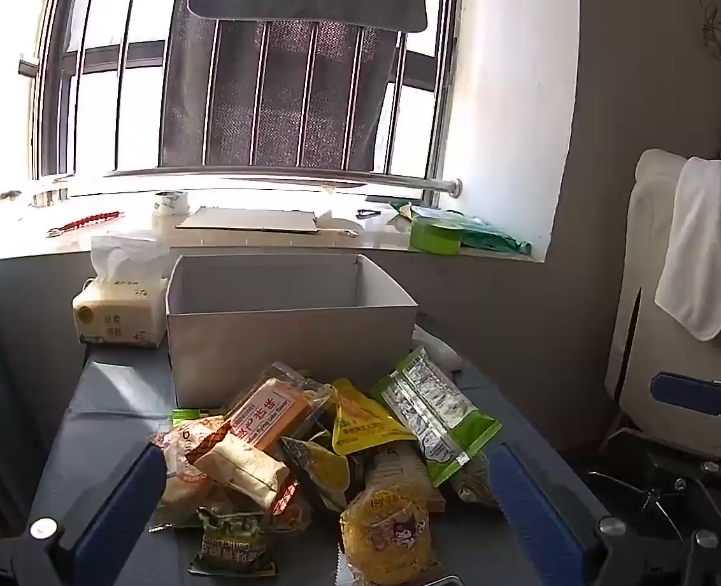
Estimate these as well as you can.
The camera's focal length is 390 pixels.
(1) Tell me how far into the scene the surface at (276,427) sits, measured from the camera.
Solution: 0.320 meters or so.
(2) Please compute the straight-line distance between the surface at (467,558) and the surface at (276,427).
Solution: My estimate is 0.206 meters.
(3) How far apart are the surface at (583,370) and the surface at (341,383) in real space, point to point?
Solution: It comes to 0.927 meters.
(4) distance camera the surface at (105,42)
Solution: Maybe 0.741 meters.
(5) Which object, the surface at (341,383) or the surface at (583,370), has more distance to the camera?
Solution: The surface at (583,370).
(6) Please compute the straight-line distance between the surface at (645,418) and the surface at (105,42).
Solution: Estimated: 1.705 meters.
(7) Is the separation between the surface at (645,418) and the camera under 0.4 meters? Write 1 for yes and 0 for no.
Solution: 0
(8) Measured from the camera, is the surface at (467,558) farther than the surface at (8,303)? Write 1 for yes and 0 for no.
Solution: 0
